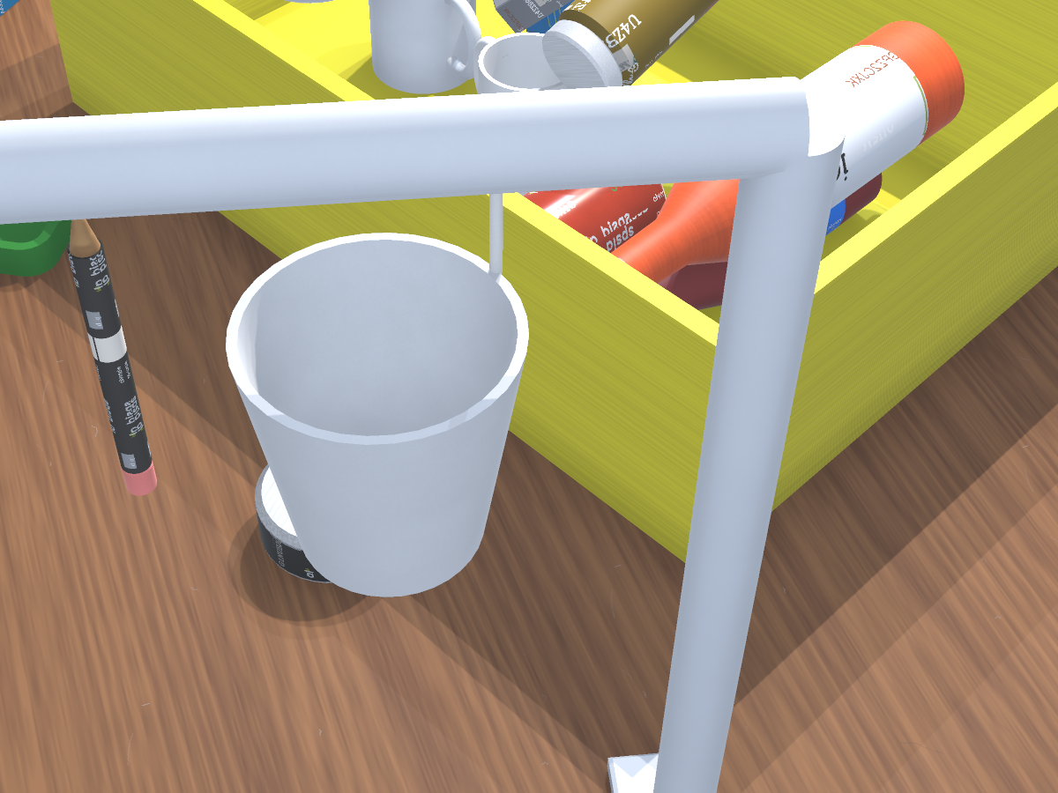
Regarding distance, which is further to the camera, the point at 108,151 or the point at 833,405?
the point at 833,405

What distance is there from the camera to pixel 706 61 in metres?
1.231

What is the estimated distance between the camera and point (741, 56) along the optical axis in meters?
1.229

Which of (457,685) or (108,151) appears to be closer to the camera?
(108,151)

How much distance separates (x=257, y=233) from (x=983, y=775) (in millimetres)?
569

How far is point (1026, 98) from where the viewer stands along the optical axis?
106.1 cm

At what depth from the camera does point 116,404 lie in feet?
1.548

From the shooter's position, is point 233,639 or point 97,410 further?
point 97,410

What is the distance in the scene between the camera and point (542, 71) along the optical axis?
1111 millimetres

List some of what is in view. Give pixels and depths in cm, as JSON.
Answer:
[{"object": "pen", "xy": [111, 357], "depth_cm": 45.8}, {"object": "cup", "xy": [382, 374], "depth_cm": 49.4}]

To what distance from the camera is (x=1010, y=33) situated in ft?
3.424

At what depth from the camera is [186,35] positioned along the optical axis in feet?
3.311

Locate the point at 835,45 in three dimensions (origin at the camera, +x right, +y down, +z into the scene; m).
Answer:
(0.217, -0.248, 1.156)

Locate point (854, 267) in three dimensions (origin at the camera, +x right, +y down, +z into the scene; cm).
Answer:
(16.6, -6.6, 83.1)

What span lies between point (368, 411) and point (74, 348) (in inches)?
22.26

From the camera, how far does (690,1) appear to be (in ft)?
3.367

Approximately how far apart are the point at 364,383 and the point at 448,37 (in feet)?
2.360

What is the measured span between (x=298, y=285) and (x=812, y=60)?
0.794 meters
